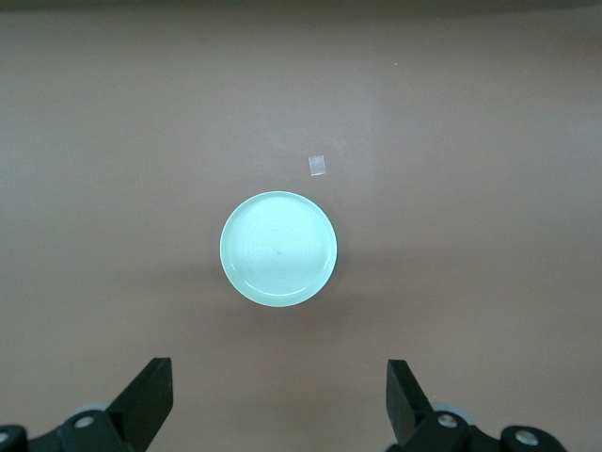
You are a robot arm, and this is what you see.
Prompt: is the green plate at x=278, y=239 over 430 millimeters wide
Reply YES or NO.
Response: NO

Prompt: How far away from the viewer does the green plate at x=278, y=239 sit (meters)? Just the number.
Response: 0.591

